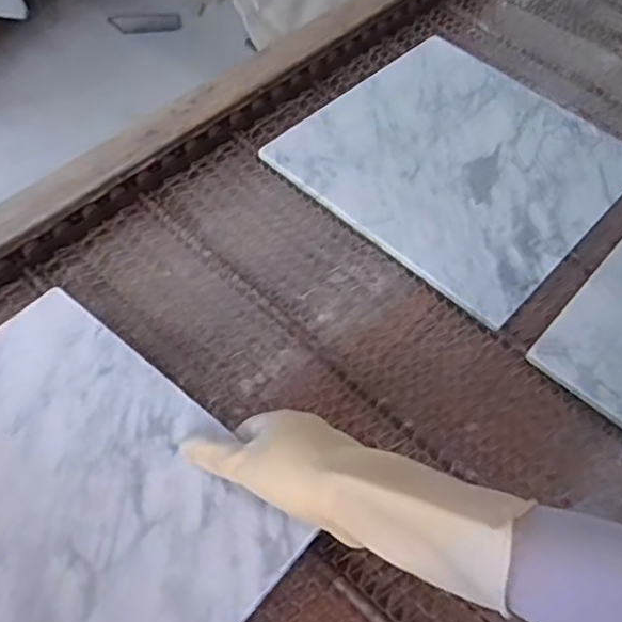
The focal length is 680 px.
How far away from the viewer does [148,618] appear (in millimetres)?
428

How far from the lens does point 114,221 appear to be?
64.8 cm

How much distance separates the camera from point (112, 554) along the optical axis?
45.1 centimetres

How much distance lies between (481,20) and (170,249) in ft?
1.72

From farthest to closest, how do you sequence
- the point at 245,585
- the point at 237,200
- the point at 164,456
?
the point at 237,200 → the point at 164,456 → the point at 245,585

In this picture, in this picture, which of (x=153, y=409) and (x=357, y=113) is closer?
(x=153, y=409)

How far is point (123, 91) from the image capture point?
1.73m

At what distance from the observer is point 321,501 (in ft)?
1.35

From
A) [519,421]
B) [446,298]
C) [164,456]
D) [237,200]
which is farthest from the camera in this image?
[237,200]

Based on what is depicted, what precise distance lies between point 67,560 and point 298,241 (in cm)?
33.5

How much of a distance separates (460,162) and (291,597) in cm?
43.5

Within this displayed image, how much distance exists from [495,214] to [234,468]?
366 millimetres

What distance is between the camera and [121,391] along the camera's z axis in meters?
0.52

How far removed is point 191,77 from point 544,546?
5.259ft

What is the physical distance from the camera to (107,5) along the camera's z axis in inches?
76.94

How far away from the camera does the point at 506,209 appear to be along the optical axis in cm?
65.9

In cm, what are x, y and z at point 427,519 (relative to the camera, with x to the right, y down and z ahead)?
(6.4, 11.3, 37.4)

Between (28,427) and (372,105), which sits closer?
(28,427)

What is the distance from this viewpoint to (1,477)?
19.03 inches

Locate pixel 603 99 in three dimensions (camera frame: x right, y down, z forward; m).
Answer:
(0.351, -0.254, 0.781)

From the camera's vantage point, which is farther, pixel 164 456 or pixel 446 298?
pixel 446 298

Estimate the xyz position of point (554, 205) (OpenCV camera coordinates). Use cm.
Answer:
(24.4, -10.6, 66.2)

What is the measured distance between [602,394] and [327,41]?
0.52m
